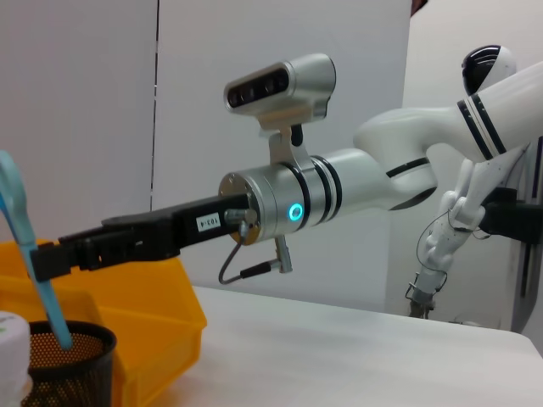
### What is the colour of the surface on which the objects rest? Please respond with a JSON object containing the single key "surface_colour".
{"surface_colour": "white"}

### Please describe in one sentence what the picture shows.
The picture shows a white robotic arm with a black gripper holding a light blue, elongated object over a black mesh cup, beside a yellow-orange bin, with another robotic arm visible in the background.

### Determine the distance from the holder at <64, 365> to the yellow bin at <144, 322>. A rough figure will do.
roughly 22 cm

